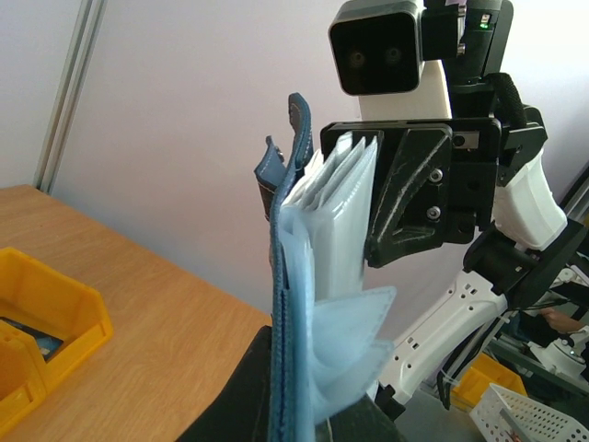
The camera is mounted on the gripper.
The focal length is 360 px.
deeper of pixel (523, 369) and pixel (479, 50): Pixel (523, 369).
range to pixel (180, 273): 0.761 m.
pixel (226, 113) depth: 0.735 m.
